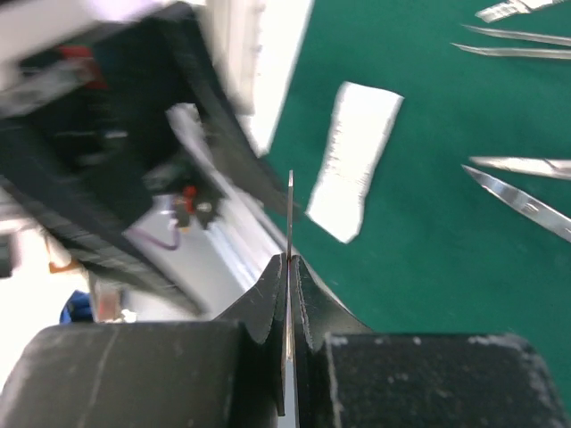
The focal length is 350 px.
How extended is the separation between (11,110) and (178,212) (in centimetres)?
44.9

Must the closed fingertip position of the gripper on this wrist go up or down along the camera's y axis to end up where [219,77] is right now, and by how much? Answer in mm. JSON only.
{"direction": "up", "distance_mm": 94}

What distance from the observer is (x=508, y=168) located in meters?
0.213

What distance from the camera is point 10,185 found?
134 millimetres

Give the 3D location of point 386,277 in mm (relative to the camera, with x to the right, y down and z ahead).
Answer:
(77, 47, 286)

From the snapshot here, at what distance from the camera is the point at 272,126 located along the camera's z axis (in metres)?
0.386

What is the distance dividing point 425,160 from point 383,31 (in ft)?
0.356

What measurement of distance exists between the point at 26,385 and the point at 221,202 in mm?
456

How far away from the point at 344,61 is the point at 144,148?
192 mm

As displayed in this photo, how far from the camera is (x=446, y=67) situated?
0.777 ft

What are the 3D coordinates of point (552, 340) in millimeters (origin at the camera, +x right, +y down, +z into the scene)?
(152, 70, 202)

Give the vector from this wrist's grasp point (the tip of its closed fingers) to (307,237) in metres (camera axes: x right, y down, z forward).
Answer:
(0.016, 0.000, 0.207)

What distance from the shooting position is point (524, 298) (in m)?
0.212

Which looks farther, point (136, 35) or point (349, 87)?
point (349, 87)

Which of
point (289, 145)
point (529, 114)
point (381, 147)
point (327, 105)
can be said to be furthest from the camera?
point (289, 145)

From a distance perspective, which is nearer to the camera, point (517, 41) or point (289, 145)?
point (517, 41)

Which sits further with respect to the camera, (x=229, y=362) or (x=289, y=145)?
(x=289, y=145)

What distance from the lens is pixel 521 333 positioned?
0.702ft

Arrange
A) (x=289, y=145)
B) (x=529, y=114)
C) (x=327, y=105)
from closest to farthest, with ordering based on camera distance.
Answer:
(x=529, y=114)
(x=327, y=105)
(x=289, y=145)

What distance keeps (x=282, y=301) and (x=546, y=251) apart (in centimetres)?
18.5

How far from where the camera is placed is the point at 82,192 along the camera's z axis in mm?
154

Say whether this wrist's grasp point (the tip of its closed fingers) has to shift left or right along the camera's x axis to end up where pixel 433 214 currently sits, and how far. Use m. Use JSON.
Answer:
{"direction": "right", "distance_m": 0.103}

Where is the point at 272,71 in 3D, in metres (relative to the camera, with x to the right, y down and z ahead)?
(-0.022, -0.160, 0.379)

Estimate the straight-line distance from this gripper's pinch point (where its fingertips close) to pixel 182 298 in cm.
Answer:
5.7

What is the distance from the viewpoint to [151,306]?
715 millimetres

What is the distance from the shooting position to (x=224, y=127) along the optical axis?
0.188 m
